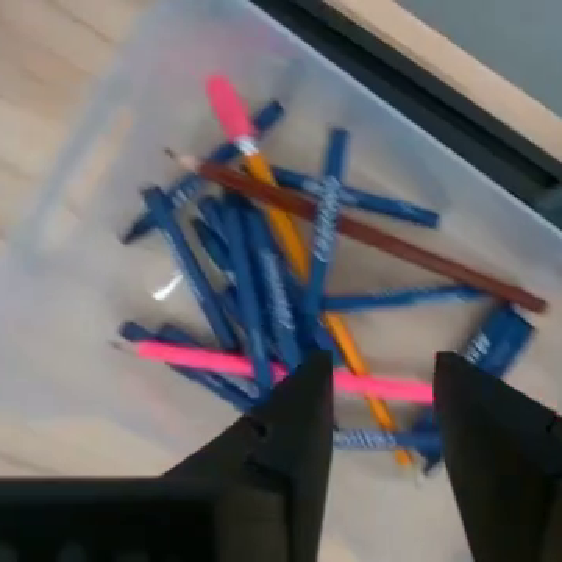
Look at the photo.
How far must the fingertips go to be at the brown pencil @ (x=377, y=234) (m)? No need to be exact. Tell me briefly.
About 0.12 m from the brown pencil @ (x=377, y=234).

